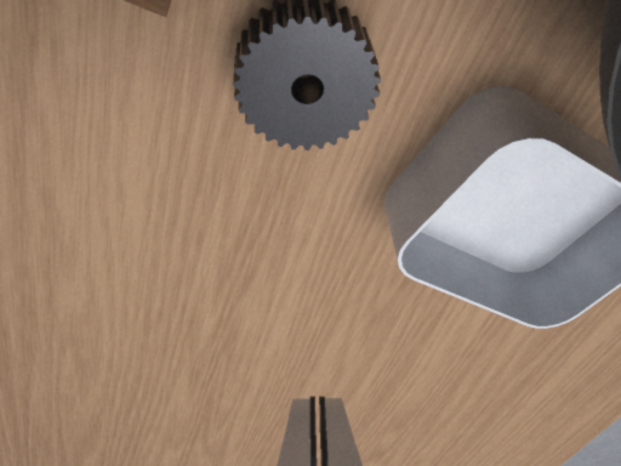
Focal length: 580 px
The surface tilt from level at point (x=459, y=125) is 90°.
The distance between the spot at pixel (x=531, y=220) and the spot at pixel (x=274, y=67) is 169 millimeters.
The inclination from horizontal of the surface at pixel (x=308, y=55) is 0°.
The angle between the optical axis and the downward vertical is 43°.
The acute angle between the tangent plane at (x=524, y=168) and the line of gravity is 90°.
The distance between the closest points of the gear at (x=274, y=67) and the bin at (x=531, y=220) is 43 millimeters.
